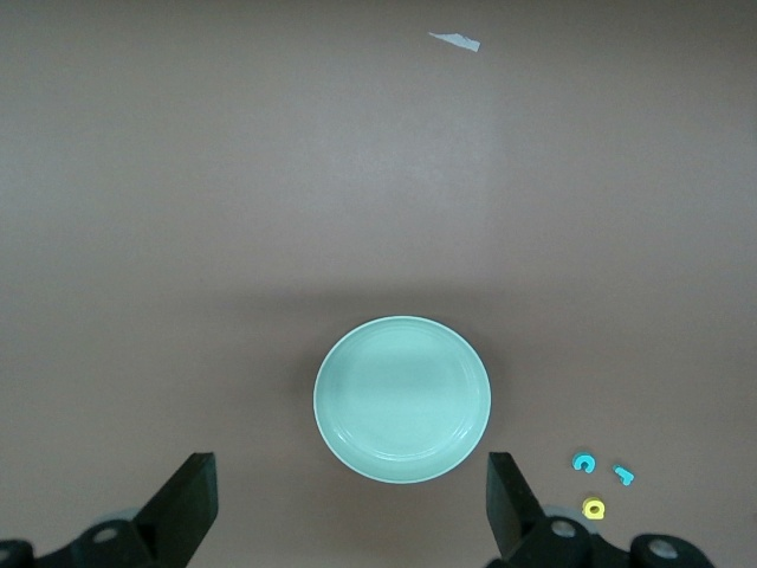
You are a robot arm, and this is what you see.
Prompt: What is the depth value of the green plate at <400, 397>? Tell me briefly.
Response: Relative to the camera, the green plate at <400, 397> sits at a depth of 534 mm.

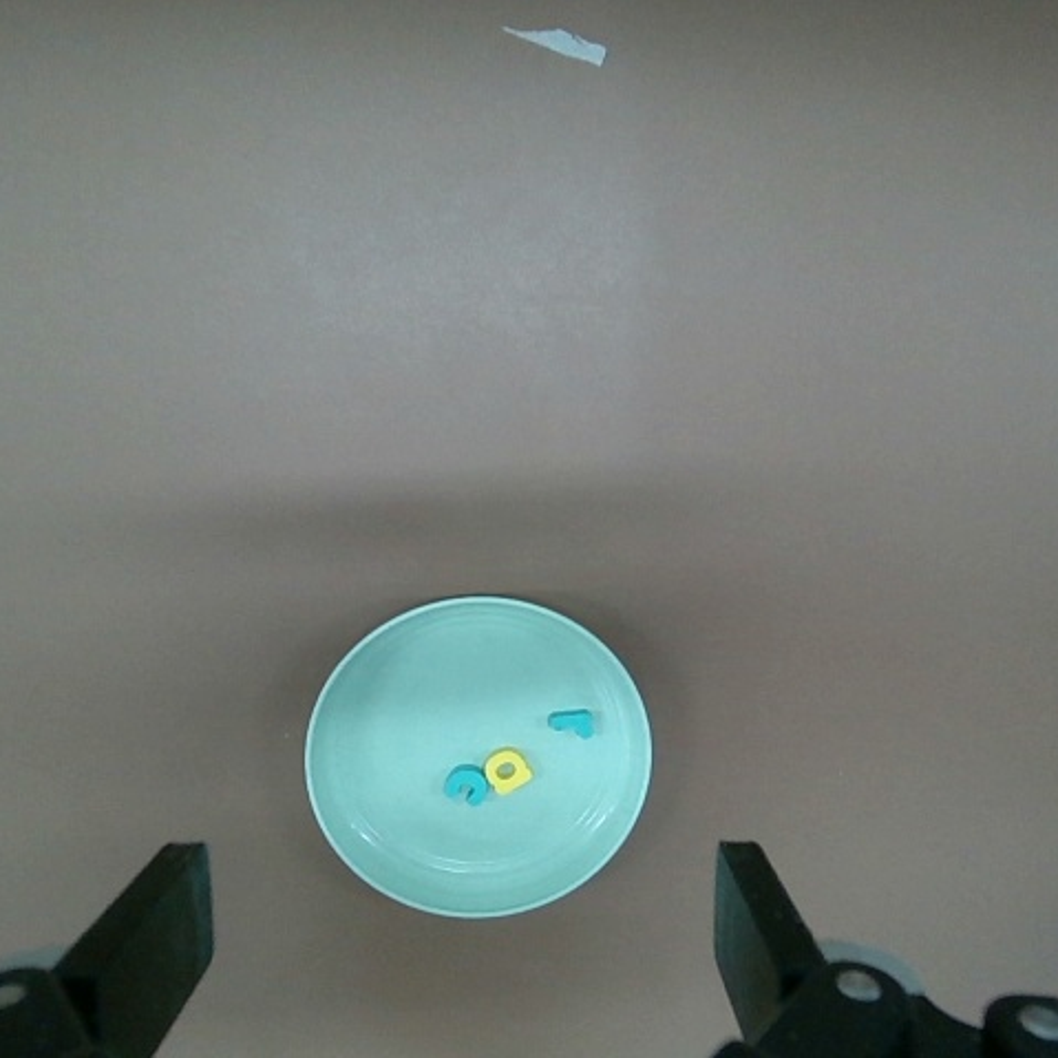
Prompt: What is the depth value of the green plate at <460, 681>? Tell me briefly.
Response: Relative to the camera, the green plate at <460, 681> sits at a depth of 503 mm.

